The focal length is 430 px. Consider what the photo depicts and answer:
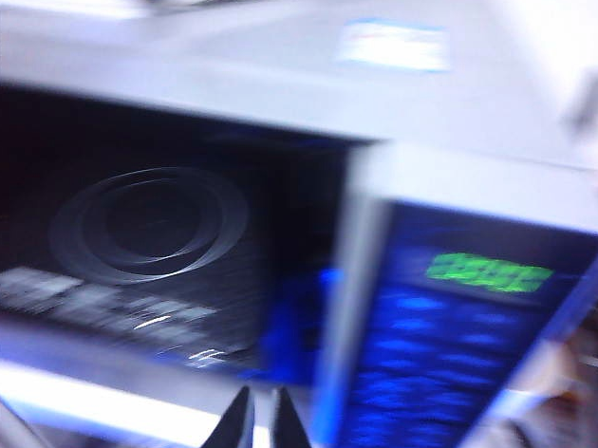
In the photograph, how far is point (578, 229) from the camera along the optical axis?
0.414 ft

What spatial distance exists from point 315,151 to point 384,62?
2.61 inches

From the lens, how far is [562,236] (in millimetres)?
128

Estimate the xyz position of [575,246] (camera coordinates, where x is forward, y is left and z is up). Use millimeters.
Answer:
(129, -83, -7)

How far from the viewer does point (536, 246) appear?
131 millimetres

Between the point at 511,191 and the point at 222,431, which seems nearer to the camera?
the point at 222,431

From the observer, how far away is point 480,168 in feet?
0.476

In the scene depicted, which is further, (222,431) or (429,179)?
(429,179)

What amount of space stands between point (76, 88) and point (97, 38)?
46 mm

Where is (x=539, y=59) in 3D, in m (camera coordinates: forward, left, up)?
(0.213, -0.119, 0.082)

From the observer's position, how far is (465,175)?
0.466ft

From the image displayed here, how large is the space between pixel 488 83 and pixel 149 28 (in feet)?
0.538

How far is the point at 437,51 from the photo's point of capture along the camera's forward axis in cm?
21.3

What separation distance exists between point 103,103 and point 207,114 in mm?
46

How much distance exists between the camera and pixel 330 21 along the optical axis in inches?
9.32

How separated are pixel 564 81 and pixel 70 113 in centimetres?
22.1

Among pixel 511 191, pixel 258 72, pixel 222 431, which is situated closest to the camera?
pixel 222 431

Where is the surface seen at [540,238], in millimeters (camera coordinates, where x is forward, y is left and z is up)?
(129, -72, -4)

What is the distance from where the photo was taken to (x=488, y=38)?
23.0 cm

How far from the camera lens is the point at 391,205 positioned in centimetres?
13.3

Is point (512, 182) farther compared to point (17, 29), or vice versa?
point (17, 29)

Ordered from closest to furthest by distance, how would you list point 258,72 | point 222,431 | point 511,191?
point 222,431 < point 511,191 < point 258,72

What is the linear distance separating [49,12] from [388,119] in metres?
0.185
